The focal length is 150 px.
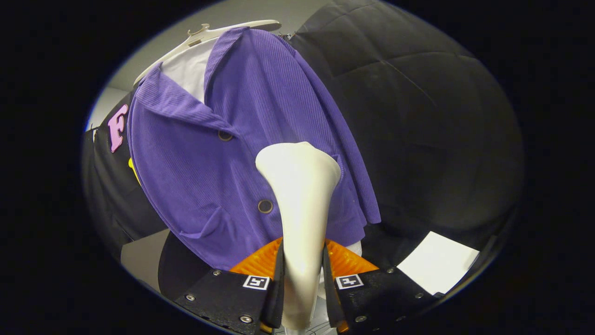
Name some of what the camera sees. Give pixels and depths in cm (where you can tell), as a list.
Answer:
- white steamer (300, 205): 12.0 cm
- white garment (190, 69)
- purple shirt (204, 163): 18.3 cm
- white hanger (209, 33)

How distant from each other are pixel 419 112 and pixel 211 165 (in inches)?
24.62

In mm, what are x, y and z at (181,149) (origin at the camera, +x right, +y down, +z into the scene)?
(-173, -40, 167)

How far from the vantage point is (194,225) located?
194 mm

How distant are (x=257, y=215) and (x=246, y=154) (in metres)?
0.098

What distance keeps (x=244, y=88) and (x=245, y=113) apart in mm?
44

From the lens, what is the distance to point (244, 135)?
0.602 ft

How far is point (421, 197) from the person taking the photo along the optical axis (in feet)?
1.673

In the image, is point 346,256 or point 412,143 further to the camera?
point 412,143

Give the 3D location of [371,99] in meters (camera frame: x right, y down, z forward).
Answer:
(0.294, -0.358, 0.524)

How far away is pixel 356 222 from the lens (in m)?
0.266

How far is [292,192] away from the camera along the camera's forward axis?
12.4 cm

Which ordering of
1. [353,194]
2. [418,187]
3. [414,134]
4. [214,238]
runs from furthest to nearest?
[418,187] > [414,134] > [353,194] > [214,238]

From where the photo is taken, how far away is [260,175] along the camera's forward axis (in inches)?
7.86

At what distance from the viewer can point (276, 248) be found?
0.119 meters

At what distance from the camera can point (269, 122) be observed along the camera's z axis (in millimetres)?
182

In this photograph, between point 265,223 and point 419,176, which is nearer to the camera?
point 265,223

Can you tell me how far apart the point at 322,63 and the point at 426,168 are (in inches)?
30.66
